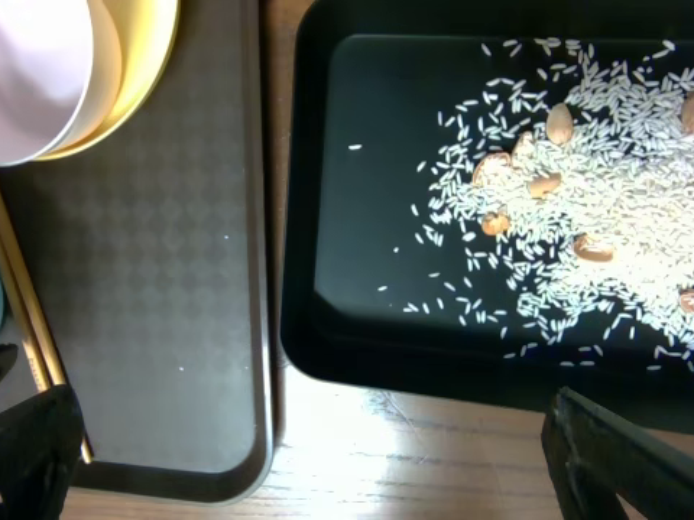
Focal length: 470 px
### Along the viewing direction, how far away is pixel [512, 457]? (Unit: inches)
About 11.0 in.

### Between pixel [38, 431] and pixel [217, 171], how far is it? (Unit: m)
The distance is about 0.204 m.

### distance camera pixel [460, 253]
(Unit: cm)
I'd say 25.8 cm.

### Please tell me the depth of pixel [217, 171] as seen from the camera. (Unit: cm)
Estimated at 26.3 cm.

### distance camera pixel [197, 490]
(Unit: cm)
Approximately 30.0 cm.

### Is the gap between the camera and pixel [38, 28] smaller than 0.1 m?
no

